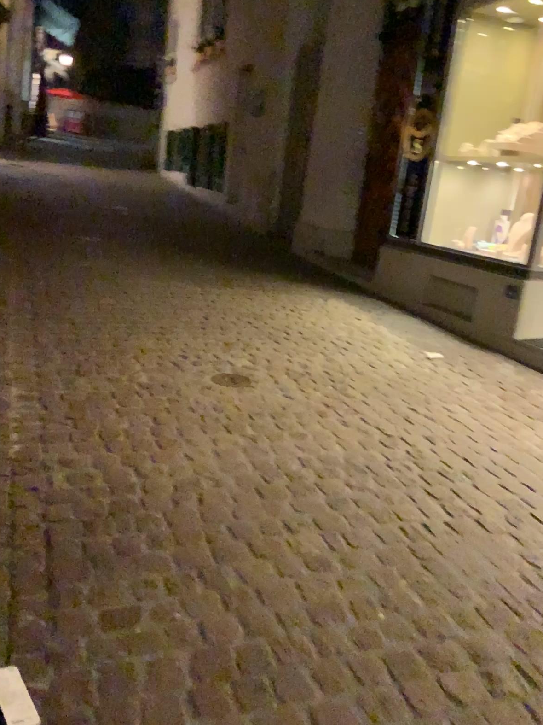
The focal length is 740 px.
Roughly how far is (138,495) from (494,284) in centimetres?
295

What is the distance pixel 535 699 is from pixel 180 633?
2.77ft

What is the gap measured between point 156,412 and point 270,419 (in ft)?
1.58

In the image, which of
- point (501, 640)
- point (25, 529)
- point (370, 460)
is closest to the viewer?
point (501, 640)

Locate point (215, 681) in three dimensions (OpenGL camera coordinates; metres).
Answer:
(-0.13, -0.72, -1.67)

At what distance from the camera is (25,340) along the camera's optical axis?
3.78m

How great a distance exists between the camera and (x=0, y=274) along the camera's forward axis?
497 cm

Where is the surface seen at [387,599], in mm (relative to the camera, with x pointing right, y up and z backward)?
(316, -644, -2014)

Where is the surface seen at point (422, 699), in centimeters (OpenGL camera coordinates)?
(34, -76, -167)

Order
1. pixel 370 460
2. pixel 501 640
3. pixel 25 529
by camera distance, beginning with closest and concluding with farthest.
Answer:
pixel 501 640
pixel 25 529
pixel 370 460

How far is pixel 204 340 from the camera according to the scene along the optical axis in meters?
4.13

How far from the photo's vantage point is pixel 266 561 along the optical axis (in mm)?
2139

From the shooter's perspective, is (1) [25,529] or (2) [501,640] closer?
(2) [501,640]

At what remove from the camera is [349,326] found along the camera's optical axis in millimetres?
4760

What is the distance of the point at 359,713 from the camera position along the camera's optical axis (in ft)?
5.32

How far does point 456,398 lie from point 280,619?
202cm

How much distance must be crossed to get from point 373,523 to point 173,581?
72cm

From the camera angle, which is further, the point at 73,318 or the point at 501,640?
the point at 73,318

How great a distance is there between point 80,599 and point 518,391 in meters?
2.67

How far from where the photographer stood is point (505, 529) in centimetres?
243

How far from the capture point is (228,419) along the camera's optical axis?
3.10 metres

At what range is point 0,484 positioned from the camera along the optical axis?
2.38 metres
